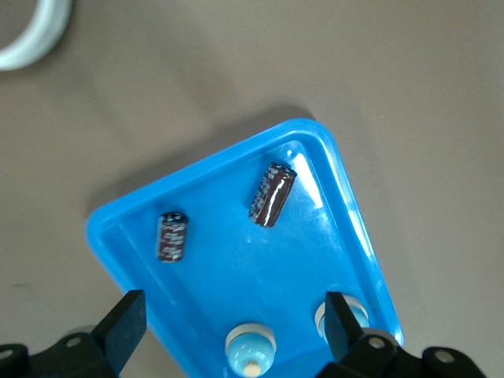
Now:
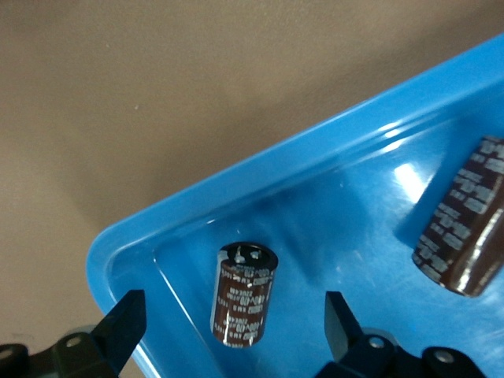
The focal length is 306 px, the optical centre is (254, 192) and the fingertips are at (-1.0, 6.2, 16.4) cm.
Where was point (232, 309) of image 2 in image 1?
[167, 243]
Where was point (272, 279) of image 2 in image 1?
[186, 227]
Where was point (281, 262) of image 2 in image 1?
[191, 221]
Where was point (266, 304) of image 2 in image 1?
[184, 240]
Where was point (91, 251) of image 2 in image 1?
[89, 221]
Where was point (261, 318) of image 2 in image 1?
[182, 247]
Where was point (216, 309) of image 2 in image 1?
[159, 245]
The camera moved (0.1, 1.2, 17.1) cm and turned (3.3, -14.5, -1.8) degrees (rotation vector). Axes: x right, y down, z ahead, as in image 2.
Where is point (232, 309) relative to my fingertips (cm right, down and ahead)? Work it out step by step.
Match in image 1: (167, 243)
Lens distortion: small
With the camera's turn undone = (167, 243) rotated by (-3.3, 14.5, 1.8) degrees = (244, 258)
Parallax in y = 258 - 309 = -51 px
Pixels from centre = 258 - 192 = 66 px
Depth = (focal length × move down - pixels from centre × move ahead) / parallax = (306 × 1.2 - 66 × 17.1) / (-51) = (367.2 - 1128.6) / (-51) = -761.4 / (-51) = 14.9 cm
Right of the camera = (x - centre x) × depth / focal length = (232 - 254) × 14.9 / 306 = -1.1 cm
Down from the camera = (y - centre y) × depth / focal length = (309 - 192) × 14.9 / 306 = 5.7 cm
Offset = (right, down, depth) - fingertips = (-1.1, 5.7, 14.9) - (-1.0, 6.2, 16.4) = (-0.1, -0.5, -1.5) cm
If I closed now, would that point be between the fingertips? yes
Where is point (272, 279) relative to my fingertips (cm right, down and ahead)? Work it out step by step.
Match in image 1: (186, 227)
Lens distortion: small
With the camera's turn undone = (186, 227) rotated by (-3.3, 14.5, 1.8) degrees = (263, 243)
Parallax in y = 243 - 279 = -36 px
Pixels from centre = 243 - 192 = 51 px
Depth = (focal length × move down - pixels from centre × move ahead) / parallax = (306 × 1.2 - 51 × 17.1) / (-36) = (367.2 - 872.1) / (-36) = -504.9 / (-36) = 14.0 cm
Right of the camera = (x - centre x) × depth / focal length = (272 - 254) × 14.0 / 306 = 0.8 cm
Down from the camera = (y - centre y) × depth / focal length = (279 - 192) × 14.0 / 306 = 4.0 cm
Offset = (right, down, depth) - fingertips = (0.8, 4.0, 14.0) - (-1.0, 6.2, 16.4) = (1.8, -2.2, -2.4) cm
If I closed now, would that point be between the fingertips? no
